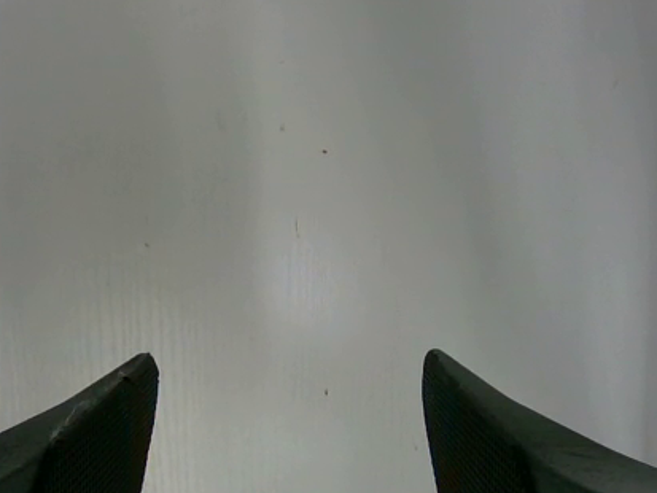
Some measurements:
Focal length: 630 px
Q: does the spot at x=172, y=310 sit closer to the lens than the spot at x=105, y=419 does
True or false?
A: False.
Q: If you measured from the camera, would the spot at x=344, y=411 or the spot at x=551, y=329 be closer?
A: The spot at x=344, y=411.
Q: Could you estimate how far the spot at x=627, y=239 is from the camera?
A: 520 millimeters.
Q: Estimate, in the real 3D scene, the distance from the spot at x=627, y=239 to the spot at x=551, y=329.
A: 115 millimeters.
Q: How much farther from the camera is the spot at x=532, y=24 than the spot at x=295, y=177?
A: 107 millimeters.
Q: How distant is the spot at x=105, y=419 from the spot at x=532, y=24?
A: 432 millimeters.
